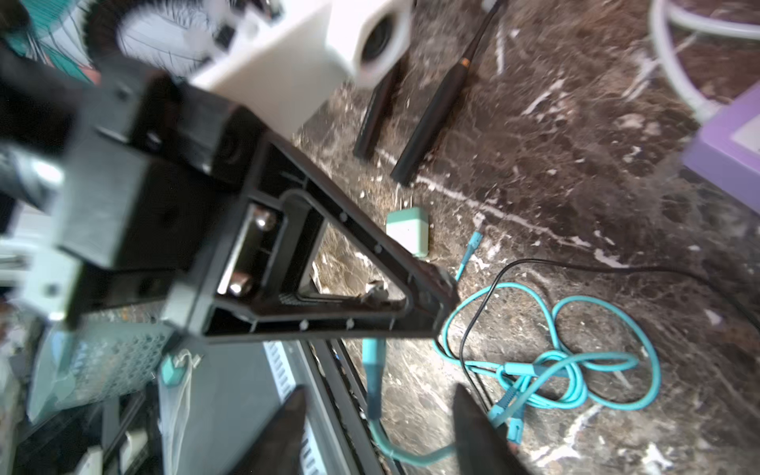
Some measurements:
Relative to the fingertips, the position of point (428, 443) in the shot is lower.
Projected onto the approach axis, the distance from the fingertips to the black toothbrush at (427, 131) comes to 0.248 m.
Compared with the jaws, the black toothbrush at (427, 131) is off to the right.
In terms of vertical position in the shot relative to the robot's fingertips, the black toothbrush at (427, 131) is further up.
